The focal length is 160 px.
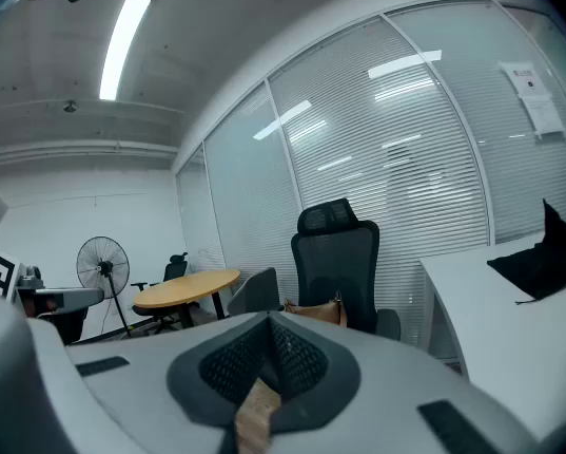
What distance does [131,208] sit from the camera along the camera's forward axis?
6.259 feet

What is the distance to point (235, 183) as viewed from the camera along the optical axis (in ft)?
4.91

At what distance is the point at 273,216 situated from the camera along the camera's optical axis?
1281 mm

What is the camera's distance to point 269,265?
1.37m

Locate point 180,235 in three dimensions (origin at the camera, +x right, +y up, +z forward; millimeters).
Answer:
(-1780, -154, 2450)

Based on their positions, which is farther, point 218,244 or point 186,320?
point 218,244

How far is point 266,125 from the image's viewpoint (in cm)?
121.2

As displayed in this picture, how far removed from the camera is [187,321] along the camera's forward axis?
107.5 centimetres

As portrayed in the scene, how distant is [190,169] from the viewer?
2.06 meters

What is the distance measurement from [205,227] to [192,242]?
548mm

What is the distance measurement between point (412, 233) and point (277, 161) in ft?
3.37

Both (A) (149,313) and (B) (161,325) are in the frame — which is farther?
(B) (161,325)

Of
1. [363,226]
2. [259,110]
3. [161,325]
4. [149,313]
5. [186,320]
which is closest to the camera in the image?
[363,226]

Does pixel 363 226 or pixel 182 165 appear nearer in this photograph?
pixel 363 226

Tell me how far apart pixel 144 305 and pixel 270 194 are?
1305 millimetres

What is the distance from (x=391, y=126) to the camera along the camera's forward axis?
2.419 feet

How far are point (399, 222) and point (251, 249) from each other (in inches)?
46.94

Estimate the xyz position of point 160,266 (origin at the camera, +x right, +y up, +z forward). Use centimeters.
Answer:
(-198.9, -65.1, 213.1)

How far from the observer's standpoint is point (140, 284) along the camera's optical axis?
168.3cm

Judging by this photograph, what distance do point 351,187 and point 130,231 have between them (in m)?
2.97

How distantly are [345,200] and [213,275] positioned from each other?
142.7 centimetres

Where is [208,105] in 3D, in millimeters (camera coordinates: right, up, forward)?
(-934, 1594, 1637)

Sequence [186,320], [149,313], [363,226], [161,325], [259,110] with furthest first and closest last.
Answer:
[161,325]
[149,313]
[259,110]
[186,320]
[363,226]
